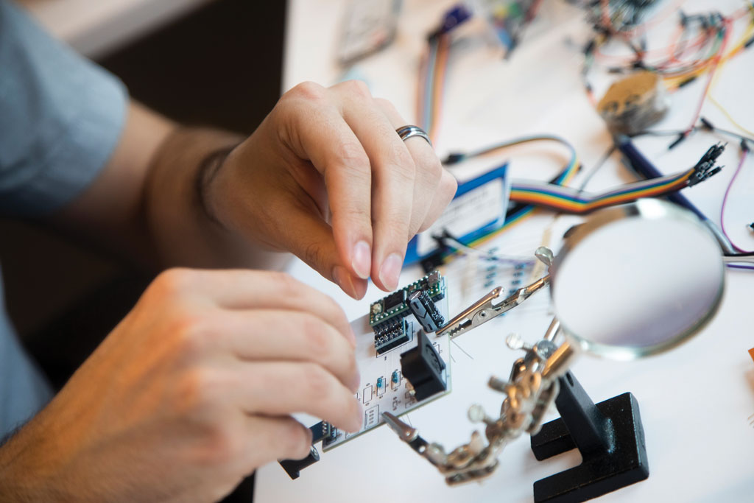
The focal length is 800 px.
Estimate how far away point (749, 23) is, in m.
0.47
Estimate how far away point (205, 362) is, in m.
0.28
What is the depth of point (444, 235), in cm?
44.1
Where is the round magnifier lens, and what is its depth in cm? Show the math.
Location: (636, 279)
Endpoints: (557, 312), (718, 246)
Apparent span = sqrt((718 - 557)^2 + (312 - 246)^2) = 174 px
Actual span: about 5.8 cm
Depth = focal length * actual span / apparent span = 800 * 5.8 / 174 = 26.7 cm
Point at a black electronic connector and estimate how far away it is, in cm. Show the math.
Location: (424, 369)
Endpoints: (418, 331), (431, 396)
Apparent span = sqrt((431 - 418)^2 + (396 - 331)^2) = 66 px
Actual span: about 2.7 cm
Depth = focal length * actual span / apparent span = 800 * 2.7 / 66 = 32.7 cm
